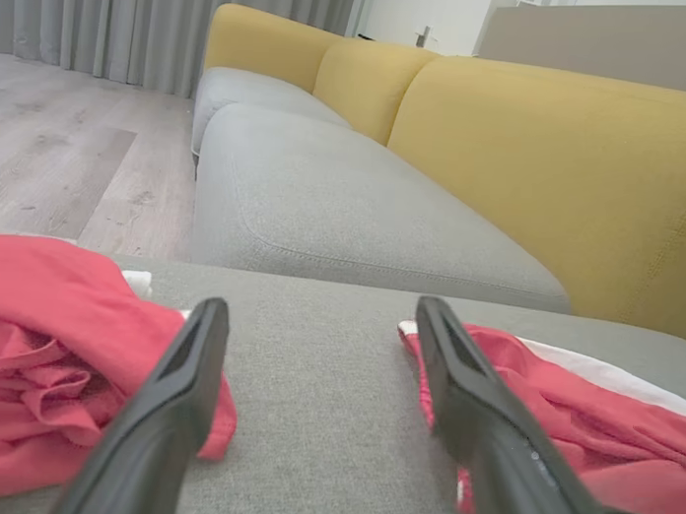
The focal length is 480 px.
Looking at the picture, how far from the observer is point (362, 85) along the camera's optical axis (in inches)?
79.02

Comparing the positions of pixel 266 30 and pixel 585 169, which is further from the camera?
pixel 266 30

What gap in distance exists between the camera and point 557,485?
0.064 m

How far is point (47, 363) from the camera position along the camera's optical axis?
0.178 meters

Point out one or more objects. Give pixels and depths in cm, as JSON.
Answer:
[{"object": "grey sofa", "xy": [327, 203], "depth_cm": 72.6}]

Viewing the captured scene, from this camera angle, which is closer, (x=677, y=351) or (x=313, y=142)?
(x=677, y=351)

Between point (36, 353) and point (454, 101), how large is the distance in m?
1.326

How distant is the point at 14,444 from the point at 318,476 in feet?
0.418

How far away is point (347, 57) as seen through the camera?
227.0 centimetres

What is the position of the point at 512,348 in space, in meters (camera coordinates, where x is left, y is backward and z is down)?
(-0.113, -0.325, 0.061)

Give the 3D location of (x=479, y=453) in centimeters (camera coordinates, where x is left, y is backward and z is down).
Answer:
(-2.1, -7.5, 3.1)

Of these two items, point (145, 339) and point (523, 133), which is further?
point (523, 133)

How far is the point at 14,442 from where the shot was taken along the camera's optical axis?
166 millimetres

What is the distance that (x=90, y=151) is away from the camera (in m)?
1.765

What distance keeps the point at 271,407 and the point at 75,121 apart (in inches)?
87.53

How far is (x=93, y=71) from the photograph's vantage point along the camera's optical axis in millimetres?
3205

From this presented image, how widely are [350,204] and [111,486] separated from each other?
0.692 m

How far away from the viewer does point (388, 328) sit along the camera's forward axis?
0.380 metres
